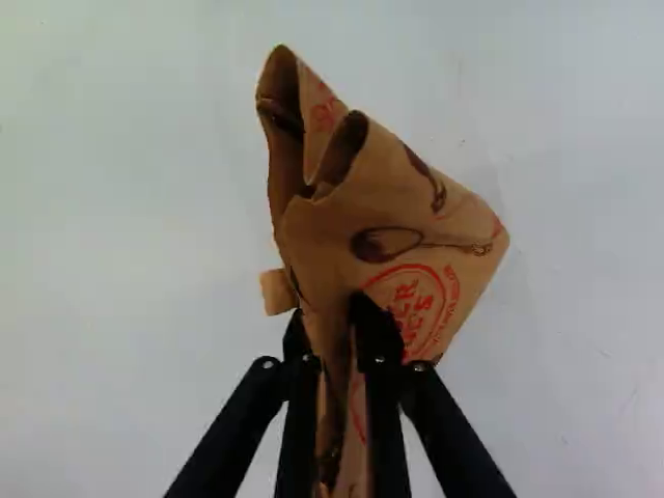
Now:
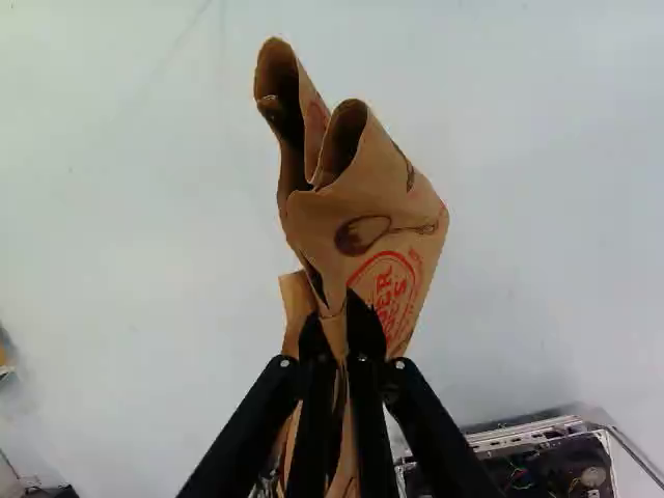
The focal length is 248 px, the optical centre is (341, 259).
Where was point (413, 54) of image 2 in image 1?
out of view
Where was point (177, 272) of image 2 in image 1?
[122, 288]
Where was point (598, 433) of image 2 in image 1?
out of view
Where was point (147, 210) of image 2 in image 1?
[87, 192]
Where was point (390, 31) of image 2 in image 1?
out of view
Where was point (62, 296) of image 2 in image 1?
out of view
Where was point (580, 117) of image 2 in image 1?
out of view
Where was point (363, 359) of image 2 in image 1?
on the gripper
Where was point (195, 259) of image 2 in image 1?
[148, 274]
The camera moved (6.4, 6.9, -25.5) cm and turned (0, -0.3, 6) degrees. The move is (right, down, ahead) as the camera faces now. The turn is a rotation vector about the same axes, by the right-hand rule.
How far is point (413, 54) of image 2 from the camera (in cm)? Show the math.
Match in image 1: out of view, so can't triangulate
Estimated depth ~ 57.1 cm
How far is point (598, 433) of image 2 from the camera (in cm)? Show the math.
Match in image 1: out of view, so can't triangulate
Estimated depth ~ 54.7 cm
